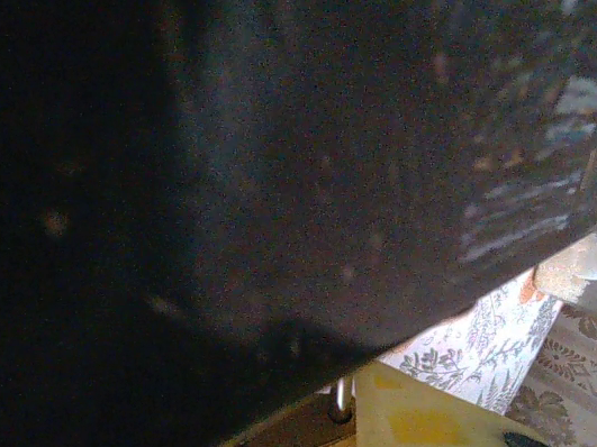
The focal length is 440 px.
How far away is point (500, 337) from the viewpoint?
14.00 inches

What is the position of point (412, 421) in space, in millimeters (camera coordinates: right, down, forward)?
(17, 30, 67)

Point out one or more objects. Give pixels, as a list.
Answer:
- shackle [342,399]

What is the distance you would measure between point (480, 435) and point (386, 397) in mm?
15

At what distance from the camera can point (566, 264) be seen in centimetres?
32.9

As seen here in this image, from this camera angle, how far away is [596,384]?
0.471 meters

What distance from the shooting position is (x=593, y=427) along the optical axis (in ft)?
1.530

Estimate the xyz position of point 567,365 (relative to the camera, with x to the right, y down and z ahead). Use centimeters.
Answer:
(29.7, 15.7, 49.0)

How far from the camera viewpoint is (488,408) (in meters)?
0.416

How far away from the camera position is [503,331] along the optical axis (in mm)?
354

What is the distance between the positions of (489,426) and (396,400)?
0.046 ft

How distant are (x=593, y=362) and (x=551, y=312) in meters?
0.100

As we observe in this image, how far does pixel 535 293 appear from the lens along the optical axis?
1.227ft

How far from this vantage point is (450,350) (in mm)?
291
